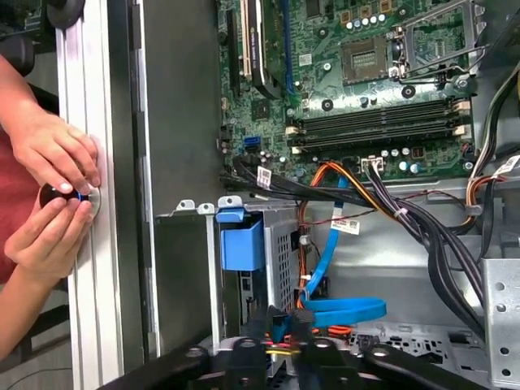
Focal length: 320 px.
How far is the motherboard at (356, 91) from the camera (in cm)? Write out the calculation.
True size ≈ 25.2 cm
Opposite edges: (222, 91), (474, 91)
Size in pixels = 474 - 222 = 252 px
Distance = focal length × true size / size in pixels = 320 × 25.2 / 252 = 32.0 cm
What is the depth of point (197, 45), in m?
0.325
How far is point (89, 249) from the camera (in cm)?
47.8
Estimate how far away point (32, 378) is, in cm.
128.2
